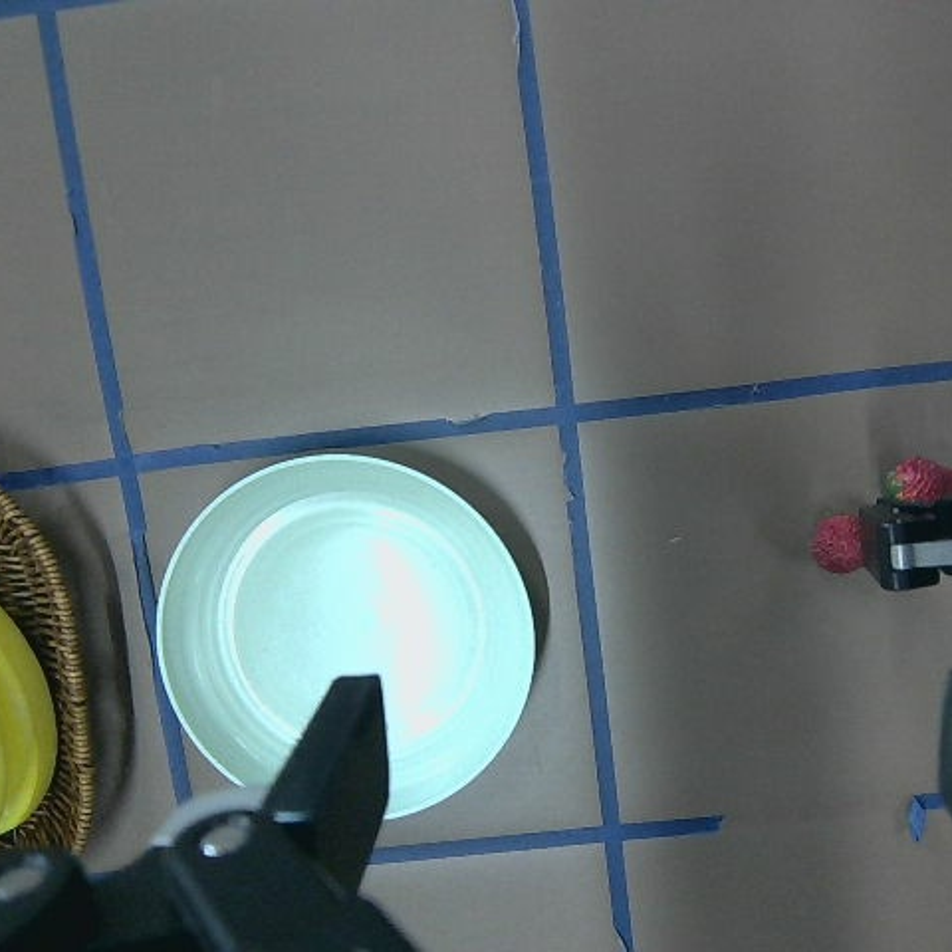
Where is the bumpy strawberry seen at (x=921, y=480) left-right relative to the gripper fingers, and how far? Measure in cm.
14.7cm right
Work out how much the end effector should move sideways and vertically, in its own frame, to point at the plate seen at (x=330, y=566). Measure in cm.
16.1cm left / 8.0cm down
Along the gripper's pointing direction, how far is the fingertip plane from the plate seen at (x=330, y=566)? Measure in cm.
around 32.4cm
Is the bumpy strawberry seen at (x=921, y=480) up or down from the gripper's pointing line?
down
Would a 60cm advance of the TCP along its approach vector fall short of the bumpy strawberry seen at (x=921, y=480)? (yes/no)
no
